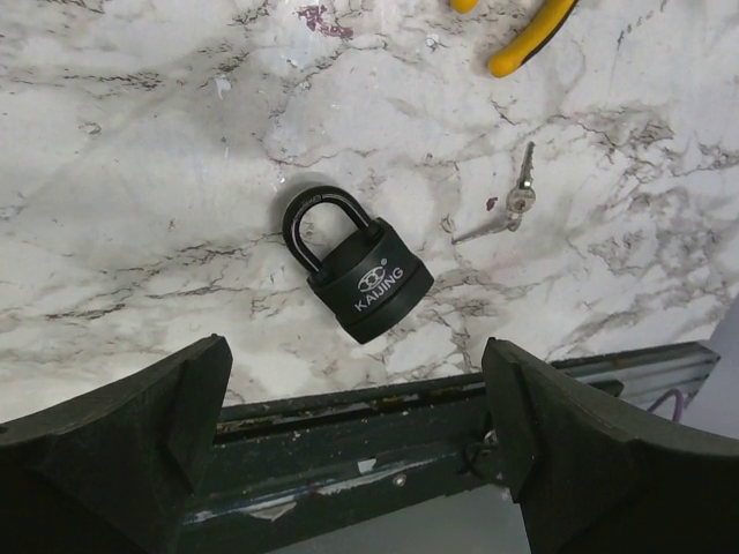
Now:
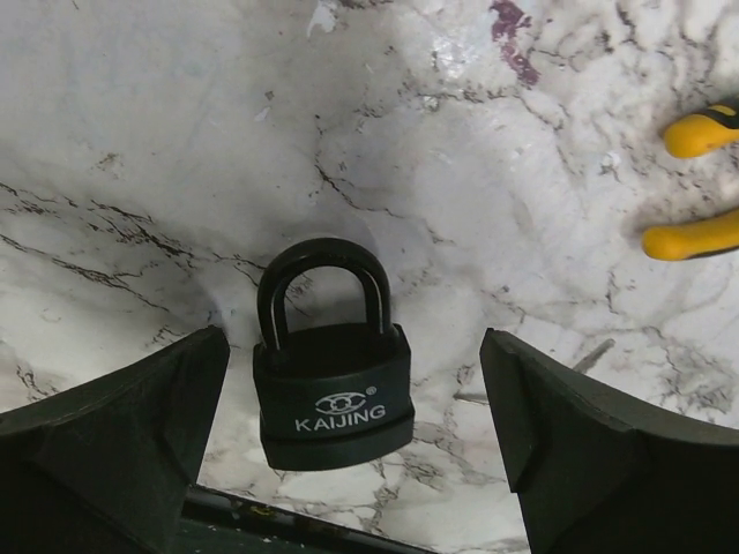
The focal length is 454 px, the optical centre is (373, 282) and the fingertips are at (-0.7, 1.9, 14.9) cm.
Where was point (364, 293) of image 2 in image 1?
[343, 210]
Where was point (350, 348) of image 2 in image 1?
[357, 246]
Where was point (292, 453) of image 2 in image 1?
[367, 325]
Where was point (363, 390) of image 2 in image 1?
[379, 264]
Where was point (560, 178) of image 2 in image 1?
[409, 71]
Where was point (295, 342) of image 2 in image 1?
[326, 262]
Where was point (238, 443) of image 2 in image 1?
[340, 350]
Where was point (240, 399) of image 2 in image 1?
[323, 320]
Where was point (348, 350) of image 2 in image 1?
[356, 247]
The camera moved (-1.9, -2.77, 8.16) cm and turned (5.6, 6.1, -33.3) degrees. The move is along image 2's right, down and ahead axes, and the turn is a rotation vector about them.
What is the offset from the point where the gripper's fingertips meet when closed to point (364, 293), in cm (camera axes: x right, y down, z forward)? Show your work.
In image 1: (343, 210)
Lens distortion: small
Corrected for the turn = (343, 210) rotated by (-5.6, -6.1, 33.3) degrees = (329, 234)
Disparity in y = 234 - 293 = -59 px
Pixels from centre = 234 - 282 = -48 px
Depth = (focal length · move down - pixels from centre · move ahead) / disparity = (454 · (-2.77) - (-48) · 8.16) / (-59) = (-1257.58 - (-391.68)) / (-59) = -865.9 / (-59) = 14.7 cm
Right of the camera = (x - centre x) · depth / focal length = (364 - 373) · 14.7 / 454 = -0.3 cm
Down from the camera = (y - centre y) · depth / focal length = (293 - 282) · 14.7 / 454 = 0.4 cm
Offset = (right, down, depth) - fingertips = (-0.3, 0.4, 14.7) - (-0.7, 1.9, 14.9) = (0.4, -1.5, -0.2) cm
Is that point where the fingertips would close? maybe
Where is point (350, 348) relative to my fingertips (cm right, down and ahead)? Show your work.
In image 1: (357, 246)
Lens distortion: small
Corrected for the turn = (357, 246) rotated by (-5.6, -6.1, 33.3) degrees = (321, 271)
Disparity in y = 271 - 348 = -77 px
Pixels from centre = 271 - 282 = -11 px
Depth = (focal length · move down - pixels from centre · move ahead) / disparity = (454 · (-2.77) - (-11) · 8.16) / (-77) = (-1257.58 - (-89.76)) / (-77) = -1167.82 / (-77) = 15.2 cm
Right of the camera = (x - centre x) · depth / focal length = (350 - 373) · 15.2 / 454 = -0.8 cm
Down from the camera = (y - centre y) · depth / focal length = (348 - 282) · 15.2 / 454 = 2.2 cm
Offset = (right, down, depth) - fingertips = (-0.8, 2.2, 15.2) - (-0.7, 1.9, 14.9) = (-0.1, 0.3, 0.3) cm
Is that point where the fingertips would close? yes
